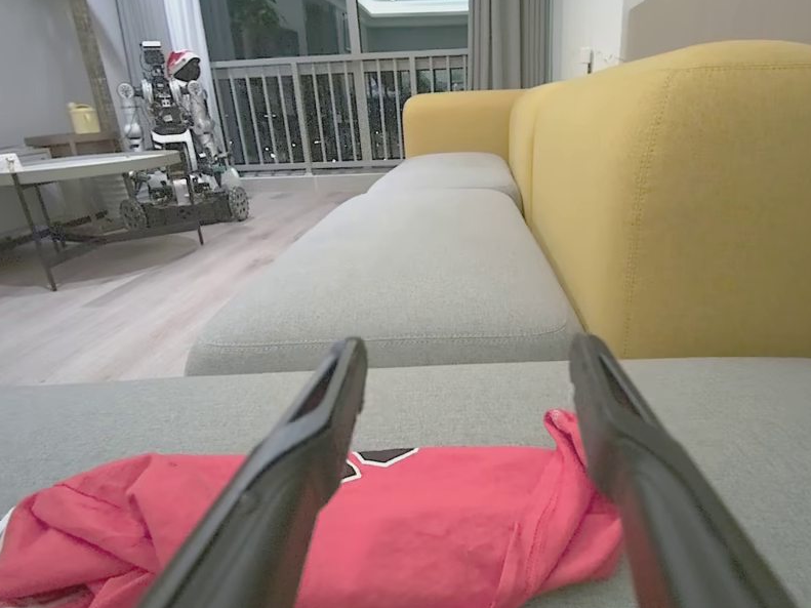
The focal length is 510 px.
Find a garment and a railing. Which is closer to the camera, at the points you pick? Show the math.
Garment: at (461, 529), depth ≈ 26.0 cm
Railing: at (311, 109), depth ≈ 397.8 cm
Comparison: 26.0 < 397.8
Answer: garment
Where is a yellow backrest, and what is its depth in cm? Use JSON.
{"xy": [712, 147], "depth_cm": 54.8}
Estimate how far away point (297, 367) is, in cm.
66.4
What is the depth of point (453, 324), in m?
0.681
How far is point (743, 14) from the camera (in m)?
0.919
